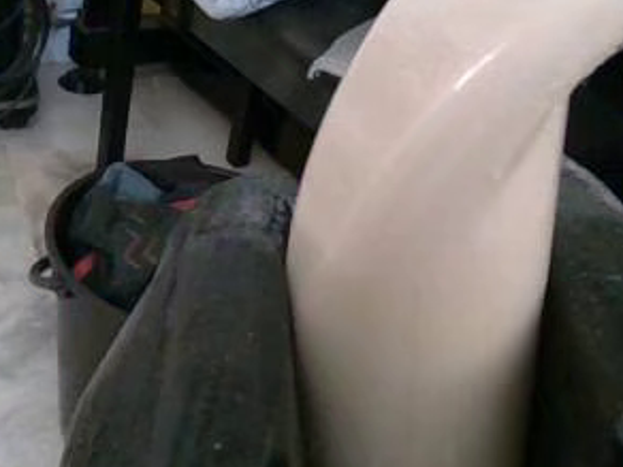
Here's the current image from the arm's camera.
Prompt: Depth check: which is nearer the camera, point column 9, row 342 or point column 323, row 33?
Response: Point column 323, row 33.

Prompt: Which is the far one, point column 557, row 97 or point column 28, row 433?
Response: Point column 28, row 433.

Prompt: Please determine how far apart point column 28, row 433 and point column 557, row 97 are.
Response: 0.961 metres.

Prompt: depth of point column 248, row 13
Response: 0.897 metres.

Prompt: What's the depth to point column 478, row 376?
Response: 0.067 metres.

